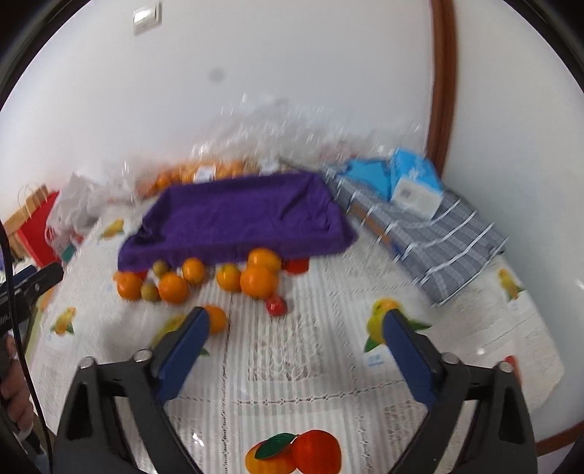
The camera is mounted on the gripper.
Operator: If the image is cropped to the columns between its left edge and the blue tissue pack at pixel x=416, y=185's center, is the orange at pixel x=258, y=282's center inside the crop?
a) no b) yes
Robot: b
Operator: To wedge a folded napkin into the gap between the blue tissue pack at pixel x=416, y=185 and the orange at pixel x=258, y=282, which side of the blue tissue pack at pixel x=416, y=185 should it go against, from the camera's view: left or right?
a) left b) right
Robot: a
